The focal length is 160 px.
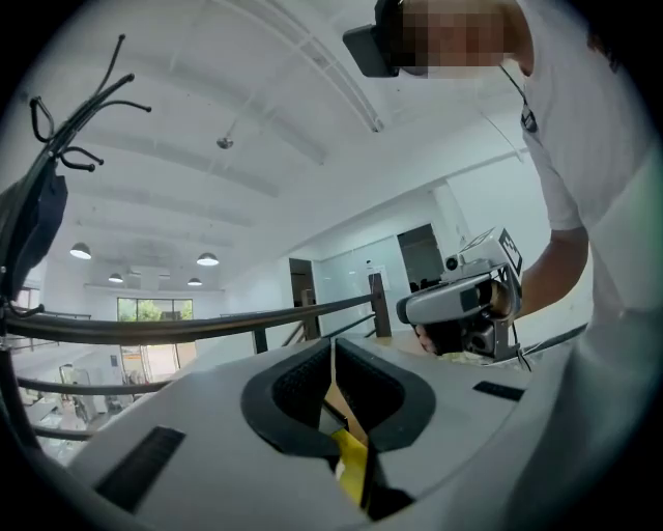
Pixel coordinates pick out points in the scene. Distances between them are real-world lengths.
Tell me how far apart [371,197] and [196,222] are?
5.17m

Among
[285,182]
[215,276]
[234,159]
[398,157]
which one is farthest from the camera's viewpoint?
[215,276]

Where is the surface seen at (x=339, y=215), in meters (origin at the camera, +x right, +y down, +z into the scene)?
(0.112, -0.902, 2.742)

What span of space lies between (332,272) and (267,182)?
369.5cm

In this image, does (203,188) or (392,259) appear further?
(392,259)

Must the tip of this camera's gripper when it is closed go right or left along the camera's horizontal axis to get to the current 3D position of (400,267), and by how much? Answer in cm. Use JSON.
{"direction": "right", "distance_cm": 200.1}

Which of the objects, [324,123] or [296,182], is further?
[296,182]

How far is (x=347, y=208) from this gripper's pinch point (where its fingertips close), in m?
2.75

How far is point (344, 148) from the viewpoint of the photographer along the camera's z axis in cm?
294.7

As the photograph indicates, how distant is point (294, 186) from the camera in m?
3.80

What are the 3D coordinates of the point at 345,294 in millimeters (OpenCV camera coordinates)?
(433, 1007, 5382)

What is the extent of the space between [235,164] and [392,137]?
3328mm

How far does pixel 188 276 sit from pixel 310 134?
708.2 cm

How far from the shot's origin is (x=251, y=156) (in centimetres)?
276.3

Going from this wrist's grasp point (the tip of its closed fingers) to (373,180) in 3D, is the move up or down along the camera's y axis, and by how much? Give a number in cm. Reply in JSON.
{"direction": "up", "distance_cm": 147.1}

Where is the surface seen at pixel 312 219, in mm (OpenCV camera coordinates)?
(-433, -959, 3177)

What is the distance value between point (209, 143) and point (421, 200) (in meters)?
5.52

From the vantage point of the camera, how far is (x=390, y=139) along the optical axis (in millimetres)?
2307

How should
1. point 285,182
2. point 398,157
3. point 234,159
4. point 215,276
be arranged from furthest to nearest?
1. point 215,276
2. point 285,182
3. point 234,159
4. point 398,157

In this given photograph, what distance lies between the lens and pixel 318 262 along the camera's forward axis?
611.5cm

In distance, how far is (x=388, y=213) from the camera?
15.522ft

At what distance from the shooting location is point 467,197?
1.65 m

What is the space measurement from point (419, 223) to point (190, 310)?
30.159 feet

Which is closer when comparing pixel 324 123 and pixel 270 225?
pixel 324 123

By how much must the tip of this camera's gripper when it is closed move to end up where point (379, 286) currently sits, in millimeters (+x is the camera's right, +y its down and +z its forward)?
(728, 288, 2292)

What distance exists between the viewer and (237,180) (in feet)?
10.39

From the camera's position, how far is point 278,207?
13.464 feet
